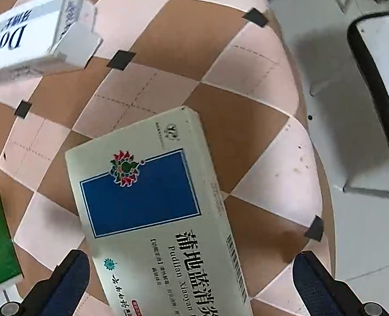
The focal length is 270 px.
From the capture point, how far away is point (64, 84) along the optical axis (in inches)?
5.96

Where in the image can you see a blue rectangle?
(143, 197)

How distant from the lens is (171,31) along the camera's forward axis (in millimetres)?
139

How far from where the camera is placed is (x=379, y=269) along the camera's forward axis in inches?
28.55

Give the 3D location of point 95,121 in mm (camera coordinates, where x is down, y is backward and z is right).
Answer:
(-22, -144, -57)

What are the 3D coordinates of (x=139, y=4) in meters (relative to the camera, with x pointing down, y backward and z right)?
(-0.096, -0.143, -0.034)

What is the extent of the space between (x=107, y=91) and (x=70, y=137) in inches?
1.39

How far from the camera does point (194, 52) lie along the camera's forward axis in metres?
0.14

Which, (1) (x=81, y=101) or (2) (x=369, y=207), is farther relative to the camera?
(2) (x=369, y=207)

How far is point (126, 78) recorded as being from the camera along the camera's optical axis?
5.62 inches

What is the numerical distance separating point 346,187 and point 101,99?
2.858ft

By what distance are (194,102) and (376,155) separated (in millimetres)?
900

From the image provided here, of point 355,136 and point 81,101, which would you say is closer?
point 81,101

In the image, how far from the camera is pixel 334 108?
0.80 m

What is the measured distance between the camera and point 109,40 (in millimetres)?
146

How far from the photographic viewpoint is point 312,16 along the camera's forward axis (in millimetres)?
810

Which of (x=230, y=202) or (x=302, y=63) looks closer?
(x=230, y=202)

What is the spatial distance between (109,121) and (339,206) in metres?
0.84
